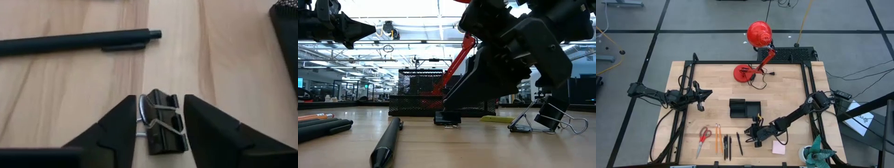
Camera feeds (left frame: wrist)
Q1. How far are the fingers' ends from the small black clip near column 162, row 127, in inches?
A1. 0.7

